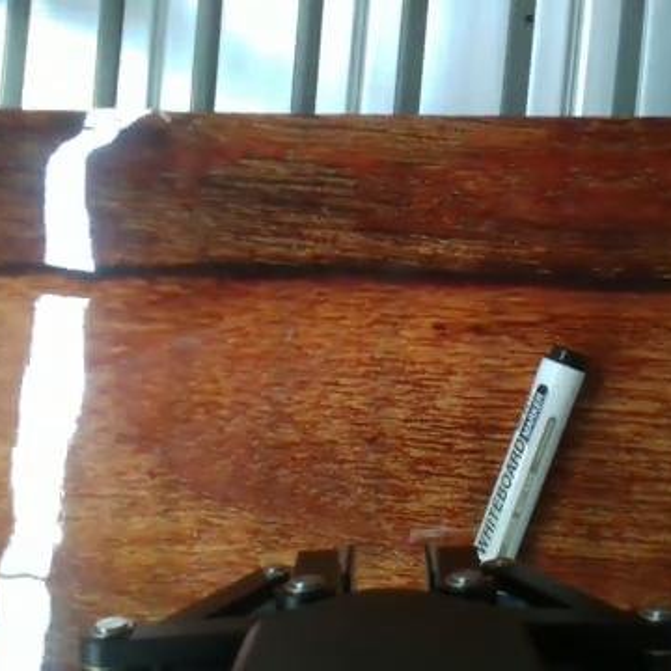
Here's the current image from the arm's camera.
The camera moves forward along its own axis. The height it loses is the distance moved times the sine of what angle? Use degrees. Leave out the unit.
78
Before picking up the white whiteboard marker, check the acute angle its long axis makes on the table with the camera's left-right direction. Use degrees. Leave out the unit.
69
